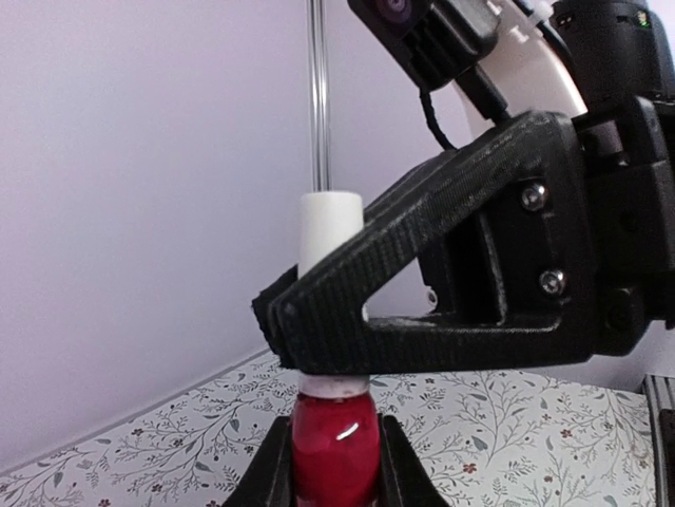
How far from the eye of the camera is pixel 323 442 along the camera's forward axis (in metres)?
0.067

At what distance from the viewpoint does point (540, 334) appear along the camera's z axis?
0.073m

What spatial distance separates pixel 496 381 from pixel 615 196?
22.52 inches

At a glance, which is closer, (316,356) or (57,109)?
(316,356)

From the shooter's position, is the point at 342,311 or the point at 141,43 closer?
the point at 342,311

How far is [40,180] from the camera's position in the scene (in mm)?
368

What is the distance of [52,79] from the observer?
1.155ft

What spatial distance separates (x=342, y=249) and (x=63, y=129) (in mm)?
517

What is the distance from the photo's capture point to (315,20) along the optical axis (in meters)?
0.723

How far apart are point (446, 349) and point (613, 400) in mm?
611

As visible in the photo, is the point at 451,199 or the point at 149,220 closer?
the point at 451,199

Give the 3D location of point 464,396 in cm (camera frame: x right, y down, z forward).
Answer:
(21.0, 23.7, 52.0)

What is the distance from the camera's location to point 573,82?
0.285 ft

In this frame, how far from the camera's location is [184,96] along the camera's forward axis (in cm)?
52.9

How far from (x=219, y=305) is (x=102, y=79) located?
1.442 feet

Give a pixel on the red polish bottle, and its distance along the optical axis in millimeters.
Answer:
[334, 445], 67 millimeters

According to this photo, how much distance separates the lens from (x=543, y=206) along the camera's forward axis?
7.6cm

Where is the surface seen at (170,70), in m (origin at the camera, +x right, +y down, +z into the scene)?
(-0.268, -0.292, 0.498)
